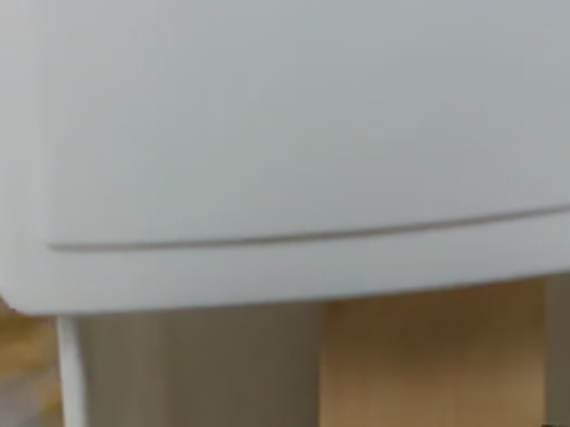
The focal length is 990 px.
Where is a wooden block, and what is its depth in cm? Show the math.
Position in the image: (430, 353)
Opposite edges: (321, 379), (545, 373)
Size in pixels = √((545 - 321)² + (379 - 373)²) = 224 px
Actual size ≈ 5.9 cm
Distance = focal length · actual size / size in pixels = 990 · 5.9 / 224 = 26.1 cm
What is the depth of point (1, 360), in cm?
40.4
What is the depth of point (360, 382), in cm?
25.5
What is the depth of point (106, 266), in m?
0.21
